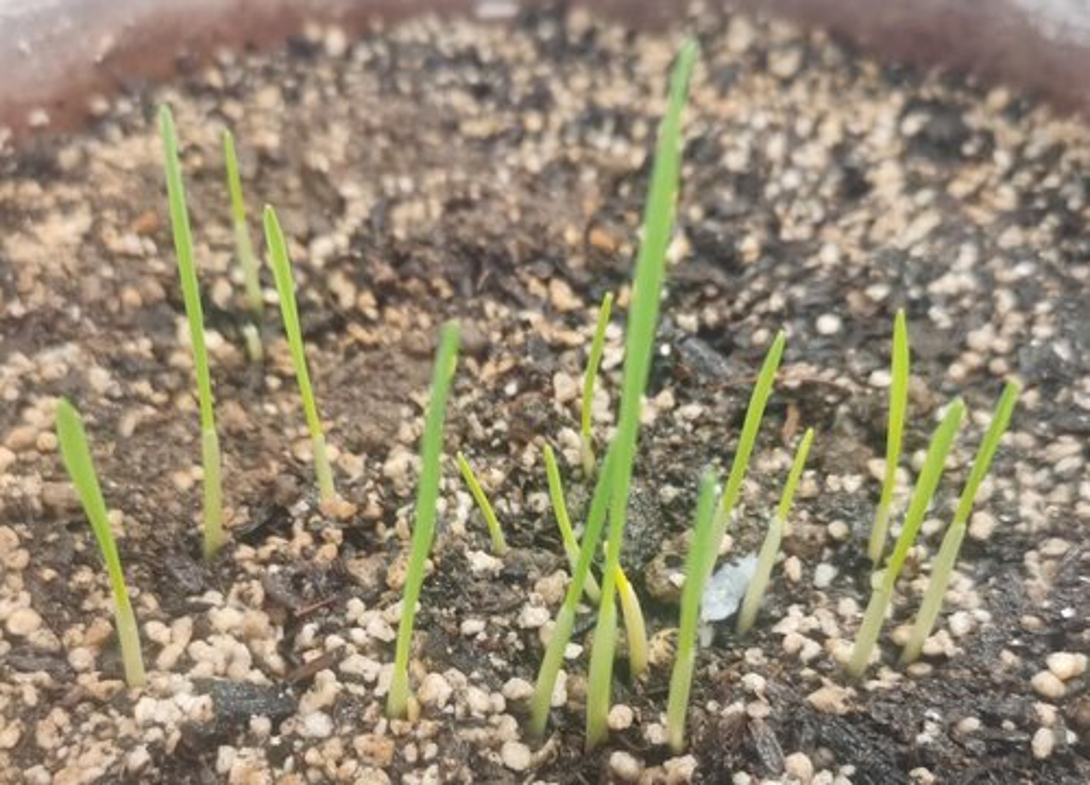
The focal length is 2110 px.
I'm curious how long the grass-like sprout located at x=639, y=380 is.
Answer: ~7.3 cm
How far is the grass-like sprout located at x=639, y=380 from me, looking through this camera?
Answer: ~22.3 cm
